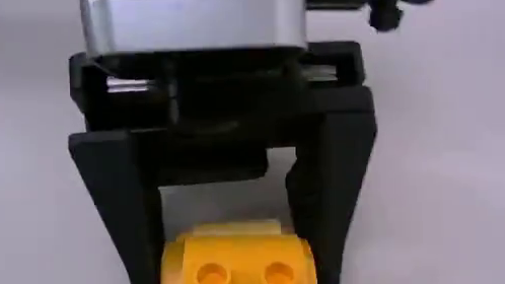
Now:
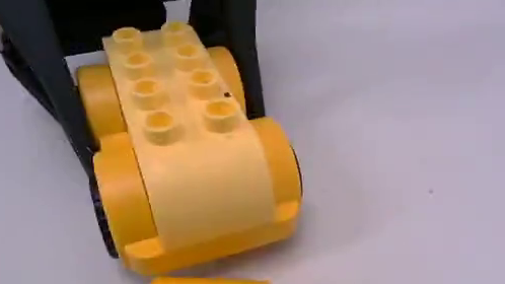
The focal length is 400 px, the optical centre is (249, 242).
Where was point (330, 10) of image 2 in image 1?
[470, 157]
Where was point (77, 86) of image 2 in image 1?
moved
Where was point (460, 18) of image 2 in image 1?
out of view
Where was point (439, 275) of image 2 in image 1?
out of view
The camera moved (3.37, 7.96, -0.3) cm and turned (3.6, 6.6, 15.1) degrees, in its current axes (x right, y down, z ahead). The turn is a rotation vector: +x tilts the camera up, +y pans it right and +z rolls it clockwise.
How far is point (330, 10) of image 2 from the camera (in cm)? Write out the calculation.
Same point in image 1: (470, 157)
Lens distortion: small
With the camera's turn undone = (470, 157) rotated by (-3.6, -6.6, -15.1) degrees = (387, 141)
Shift in y = 141 - 10 = 131 px
Pixels from centre = 141 - 242 = -101 px
Depth = (focal length * move down - pixels from centre * move ahead) / shift = (400 * 7.96 - (-101) * (-0.3)) / 131 = (3184 - 30.3) / 131 = 3153.7 / 131 = 24.1 cm
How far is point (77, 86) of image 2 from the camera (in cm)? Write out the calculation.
Same point in image 1: it moved, so can't triangulate
Depth ~ 13.1 cm
